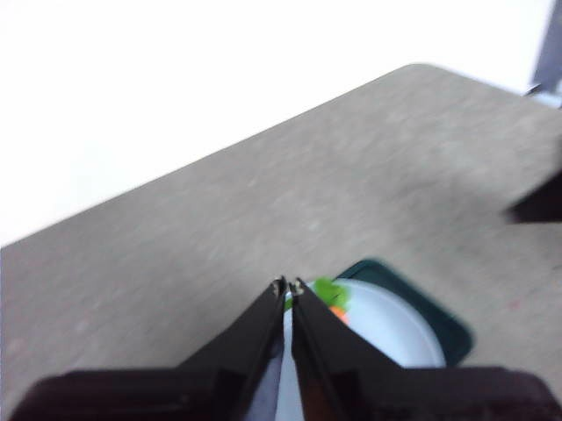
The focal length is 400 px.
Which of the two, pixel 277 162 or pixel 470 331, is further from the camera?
pixel 277 162

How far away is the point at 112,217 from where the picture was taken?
649 millimetres

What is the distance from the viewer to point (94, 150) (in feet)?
2.03

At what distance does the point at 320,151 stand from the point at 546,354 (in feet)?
1.52

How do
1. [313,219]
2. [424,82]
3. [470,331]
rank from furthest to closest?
[424,82], [313,219], [470,331]

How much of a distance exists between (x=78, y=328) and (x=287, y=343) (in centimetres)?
26.4

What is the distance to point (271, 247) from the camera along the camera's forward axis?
0.57 m

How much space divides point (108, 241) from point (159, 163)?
0.17m

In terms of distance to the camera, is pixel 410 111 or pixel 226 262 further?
pixel 410 111

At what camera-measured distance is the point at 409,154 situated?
27.87 inches

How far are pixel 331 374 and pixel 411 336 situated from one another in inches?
15.91

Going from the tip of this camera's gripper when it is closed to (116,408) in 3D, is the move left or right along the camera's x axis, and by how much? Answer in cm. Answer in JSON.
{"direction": "left", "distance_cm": 2.2}

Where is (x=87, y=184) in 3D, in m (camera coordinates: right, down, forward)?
(-0.321, -0.042, 0.643)

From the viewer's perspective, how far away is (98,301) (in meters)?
0.53

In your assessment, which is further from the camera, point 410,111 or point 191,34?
point 410,111

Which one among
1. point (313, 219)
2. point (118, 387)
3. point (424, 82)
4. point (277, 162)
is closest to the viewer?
point (118, 387)

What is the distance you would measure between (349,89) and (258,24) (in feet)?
0.95

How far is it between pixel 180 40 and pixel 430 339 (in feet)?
1.78

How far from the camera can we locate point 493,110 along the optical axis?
2.588 feet

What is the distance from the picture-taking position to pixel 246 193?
667mm

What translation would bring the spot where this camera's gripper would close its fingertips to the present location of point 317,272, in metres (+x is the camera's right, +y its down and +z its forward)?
(0.040, 0.055, 0.400)

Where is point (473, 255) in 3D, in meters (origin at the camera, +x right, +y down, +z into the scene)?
(0.247, 0.059, 0.532)

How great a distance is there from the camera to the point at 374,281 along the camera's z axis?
511 millimetres

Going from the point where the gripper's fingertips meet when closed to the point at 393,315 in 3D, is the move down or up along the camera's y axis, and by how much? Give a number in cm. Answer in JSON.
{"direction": "down", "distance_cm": 9.4}

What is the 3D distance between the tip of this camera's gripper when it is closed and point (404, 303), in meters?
0.39

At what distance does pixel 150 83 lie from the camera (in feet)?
2.04

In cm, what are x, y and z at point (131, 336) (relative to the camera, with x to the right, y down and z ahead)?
(-18.9, 15.2, 48.5)
